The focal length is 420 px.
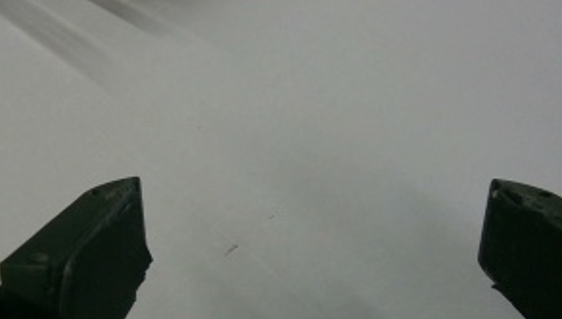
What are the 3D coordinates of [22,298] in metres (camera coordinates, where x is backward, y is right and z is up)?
(-0.061, -0.039, -0.021)

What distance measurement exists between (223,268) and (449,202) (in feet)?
0.272

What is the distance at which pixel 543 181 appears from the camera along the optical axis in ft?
0.488

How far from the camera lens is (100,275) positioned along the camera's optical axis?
0.071m

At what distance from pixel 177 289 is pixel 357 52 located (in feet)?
0.437

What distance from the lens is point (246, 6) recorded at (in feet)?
0.767

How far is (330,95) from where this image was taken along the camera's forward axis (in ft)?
0.609

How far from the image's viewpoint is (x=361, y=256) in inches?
5.49

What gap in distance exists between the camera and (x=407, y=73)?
18.9 centimetres

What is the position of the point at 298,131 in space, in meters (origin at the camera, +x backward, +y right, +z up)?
(-0.175, 0.007, 0.012)

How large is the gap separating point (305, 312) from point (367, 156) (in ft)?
0.213

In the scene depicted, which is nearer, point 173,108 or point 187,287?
point 187,287

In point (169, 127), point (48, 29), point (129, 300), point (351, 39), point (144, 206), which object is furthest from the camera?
point (48, 29)

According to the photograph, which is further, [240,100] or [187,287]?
[240,100]

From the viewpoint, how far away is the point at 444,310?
126 millimetres

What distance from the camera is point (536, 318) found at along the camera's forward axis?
78 mm

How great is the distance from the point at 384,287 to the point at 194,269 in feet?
0.210

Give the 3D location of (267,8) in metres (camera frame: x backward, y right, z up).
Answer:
(-0.230, -0.007, 0.082)

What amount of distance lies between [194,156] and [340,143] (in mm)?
60

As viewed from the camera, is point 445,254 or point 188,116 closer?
point 445,254

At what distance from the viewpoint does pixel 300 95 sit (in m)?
0.188

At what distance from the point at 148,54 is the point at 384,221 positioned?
14.8 centimetres

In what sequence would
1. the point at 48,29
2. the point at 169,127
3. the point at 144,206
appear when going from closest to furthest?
the point at 144,206 → the point at 169,127 → the point at 48,29
